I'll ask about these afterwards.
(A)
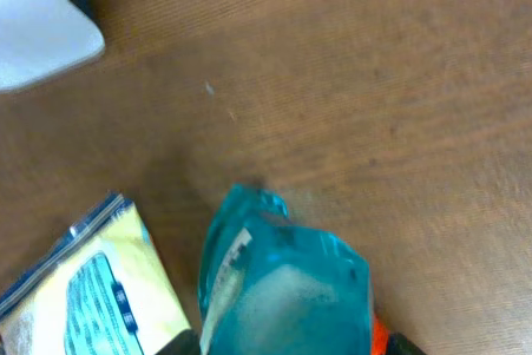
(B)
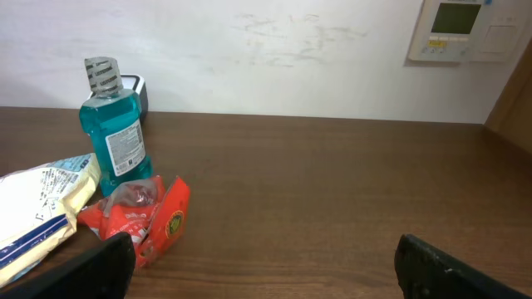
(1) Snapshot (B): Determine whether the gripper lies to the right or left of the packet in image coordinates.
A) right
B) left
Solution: A)
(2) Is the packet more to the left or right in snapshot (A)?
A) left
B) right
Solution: A)
